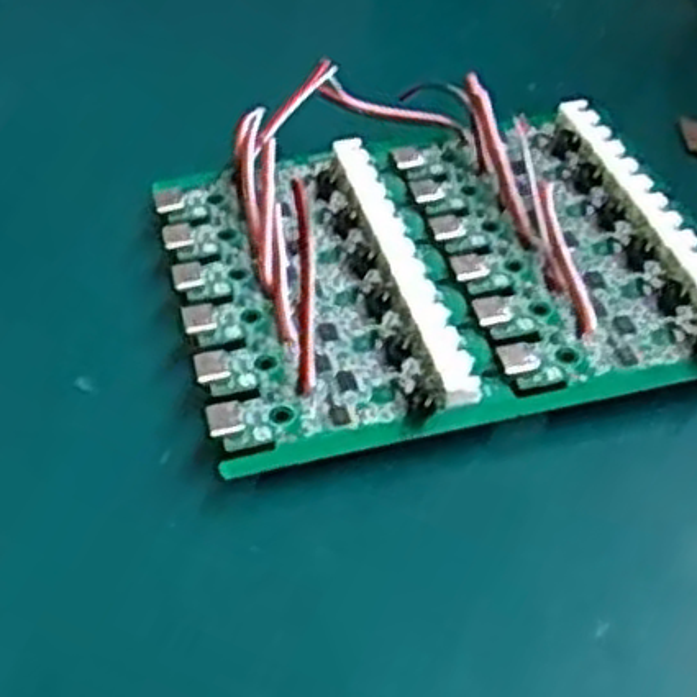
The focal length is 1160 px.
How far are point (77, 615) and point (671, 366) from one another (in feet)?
0.43

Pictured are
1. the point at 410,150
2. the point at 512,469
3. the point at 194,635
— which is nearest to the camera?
the point at 194,635

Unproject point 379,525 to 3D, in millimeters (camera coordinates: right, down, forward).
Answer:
(6, 35, 228)

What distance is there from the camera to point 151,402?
25.0cm

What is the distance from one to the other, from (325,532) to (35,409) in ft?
0.25

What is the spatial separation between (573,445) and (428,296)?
0.05 m

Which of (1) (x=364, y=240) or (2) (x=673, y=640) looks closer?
(2) (x=673, y=640)

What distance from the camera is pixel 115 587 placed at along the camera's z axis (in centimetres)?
22.0

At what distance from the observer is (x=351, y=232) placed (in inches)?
10.96

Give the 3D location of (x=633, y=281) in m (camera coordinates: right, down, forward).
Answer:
(0.065, -0.015, 0.264)

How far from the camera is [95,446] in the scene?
24.4 cm

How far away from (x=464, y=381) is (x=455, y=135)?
0.299ft

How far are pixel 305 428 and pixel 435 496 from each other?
3.0 centimetres

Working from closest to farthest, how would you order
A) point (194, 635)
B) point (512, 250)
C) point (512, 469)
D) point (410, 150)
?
point (194, 635) < point (512, 469) < point (512, 250) < point (410, 150)

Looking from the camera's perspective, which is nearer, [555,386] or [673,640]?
[673,640]

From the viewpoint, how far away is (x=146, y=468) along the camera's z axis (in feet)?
0.79

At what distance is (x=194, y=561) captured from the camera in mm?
223

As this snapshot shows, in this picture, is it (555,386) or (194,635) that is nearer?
(194,635)

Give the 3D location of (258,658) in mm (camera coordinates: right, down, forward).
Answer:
(-16, 56, 208)

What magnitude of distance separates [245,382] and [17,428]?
52 mm

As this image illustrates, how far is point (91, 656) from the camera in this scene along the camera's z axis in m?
0.21

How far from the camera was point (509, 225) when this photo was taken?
0.28m

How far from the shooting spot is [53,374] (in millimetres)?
266
